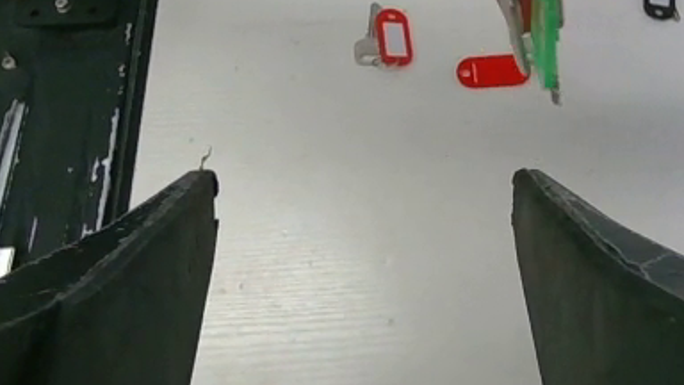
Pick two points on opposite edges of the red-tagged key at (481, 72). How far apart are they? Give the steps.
True size ≈ 4.0 cm
Edge pixels: (458, 74), (518, 69)
Size in the image = √((518 - 458)² + (74 - 69)²) = 60 px
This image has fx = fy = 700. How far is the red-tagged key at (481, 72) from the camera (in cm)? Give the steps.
Distance from the camera = focal length · true size / size in the image = 700 · 4.0 / 60 = 46.7 cm
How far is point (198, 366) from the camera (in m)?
0.364
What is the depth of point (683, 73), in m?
0.461
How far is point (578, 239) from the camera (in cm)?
10.3
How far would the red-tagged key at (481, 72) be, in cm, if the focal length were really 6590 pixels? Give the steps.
Distance from the camera = focal length · true size / size in the image = 6590 · 4.0 / 60 = 439.3 cm
